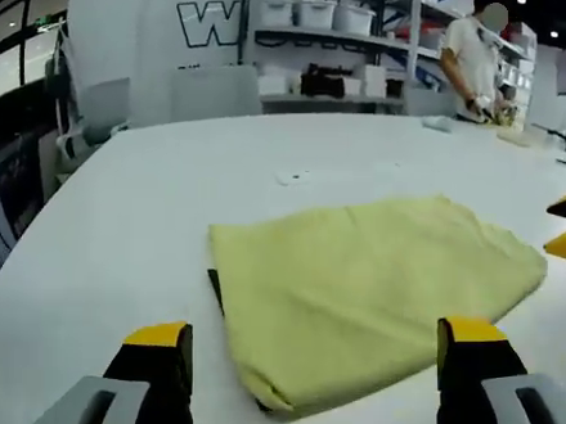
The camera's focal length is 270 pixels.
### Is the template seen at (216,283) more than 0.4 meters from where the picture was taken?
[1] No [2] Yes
1

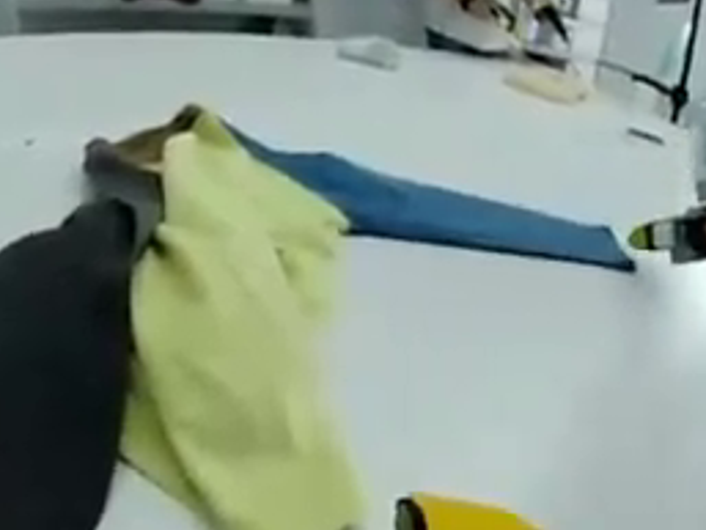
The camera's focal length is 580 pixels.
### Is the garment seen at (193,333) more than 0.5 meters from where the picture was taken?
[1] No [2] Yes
1

